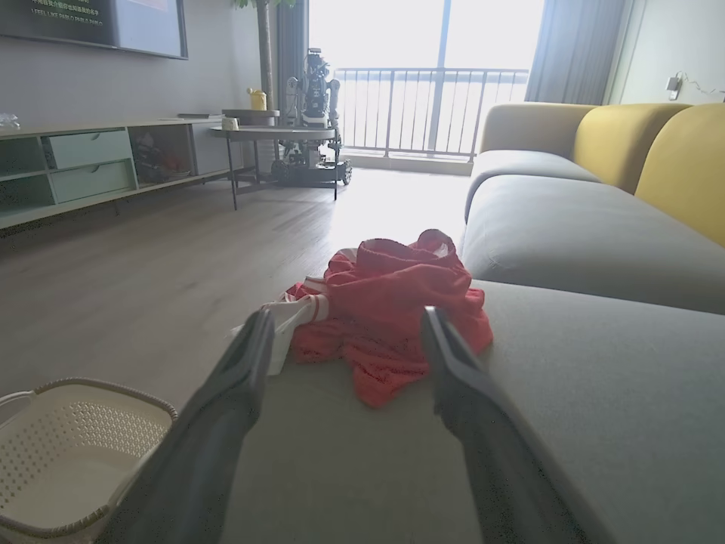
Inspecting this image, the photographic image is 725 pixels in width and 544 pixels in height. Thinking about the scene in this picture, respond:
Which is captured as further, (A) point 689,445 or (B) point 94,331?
(B) point 94,331

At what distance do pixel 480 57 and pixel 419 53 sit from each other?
54.8cm

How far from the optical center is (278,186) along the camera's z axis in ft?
9.181

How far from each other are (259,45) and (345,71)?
0.872m

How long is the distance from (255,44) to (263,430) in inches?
140.40

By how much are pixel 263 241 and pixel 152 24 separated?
1.593 metres

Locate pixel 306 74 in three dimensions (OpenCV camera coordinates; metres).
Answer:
(-0.408, -1.438, 2.608)

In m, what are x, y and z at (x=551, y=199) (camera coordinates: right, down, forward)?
(0.573, -0.223, 1.144)

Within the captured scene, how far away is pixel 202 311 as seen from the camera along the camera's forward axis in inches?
45.32

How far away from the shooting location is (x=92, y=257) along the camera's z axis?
4.904ft

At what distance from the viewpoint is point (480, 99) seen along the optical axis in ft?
11.086

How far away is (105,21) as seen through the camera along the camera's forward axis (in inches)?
70.18

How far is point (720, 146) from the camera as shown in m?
0.968

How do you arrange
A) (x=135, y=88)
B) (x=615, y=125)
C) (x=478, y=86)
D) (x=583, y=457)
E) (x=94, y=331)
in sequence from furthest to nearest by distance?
(x=478, y=86) → (x=135, y=88) → (x=615, y=125) → (x=94, y=331) → (x=583, y=457)

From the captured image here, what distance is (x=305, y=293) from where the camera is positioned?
44.3 cm

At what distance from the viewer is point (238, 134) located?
204.5 cm

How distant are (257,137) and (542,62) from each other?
2461mm

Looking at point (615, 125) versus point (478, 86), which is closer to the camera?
point (615, 125)

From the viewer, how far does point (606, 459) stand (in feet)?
0.904

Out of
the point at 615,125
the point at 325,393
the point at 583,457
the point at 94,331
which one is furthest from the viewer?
the point at 615,125

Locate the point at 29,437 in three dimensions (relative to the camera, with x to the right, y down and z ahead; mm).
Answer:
(-589, 295, 603)

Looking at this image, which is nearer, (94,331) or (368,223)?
(94,331)

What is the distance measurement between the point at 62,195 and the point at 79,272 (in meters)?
0.467
